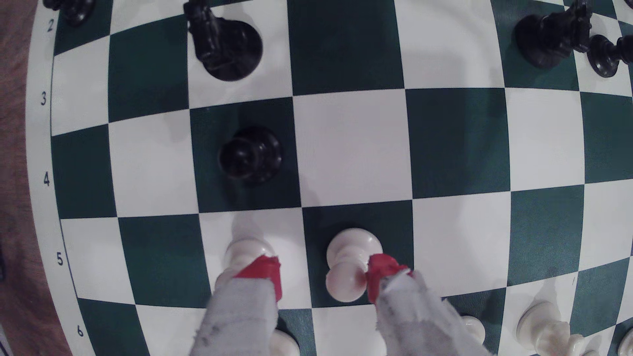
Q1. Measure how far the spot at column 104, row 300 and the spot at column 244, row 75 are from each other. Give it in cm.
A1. 11.2

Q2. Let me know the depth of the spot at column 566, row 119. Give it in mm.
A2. 129

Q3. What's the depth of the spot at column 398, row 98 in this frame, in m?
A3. 0.130

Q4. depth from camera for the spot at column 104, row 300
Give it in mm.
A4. 144

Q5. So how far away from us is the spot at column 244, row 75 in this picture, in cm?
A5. 12.9

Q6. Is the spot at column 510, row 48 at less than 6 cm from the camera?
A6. no

